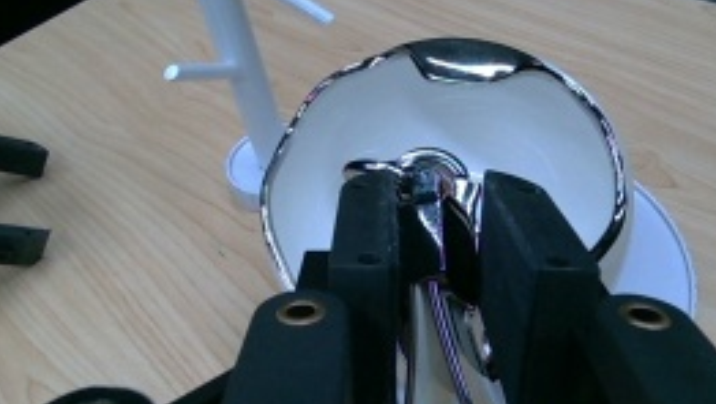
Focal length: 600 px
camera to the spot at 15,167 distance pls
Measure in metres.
0.377
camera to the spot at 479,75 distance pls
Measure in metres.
0.205
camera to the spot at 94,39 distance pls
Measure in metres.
0.494
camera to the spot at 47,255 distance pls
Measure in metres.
0.344
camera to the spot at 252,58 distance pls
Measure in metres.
0.289
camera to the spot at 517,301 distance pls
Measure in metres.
0.079
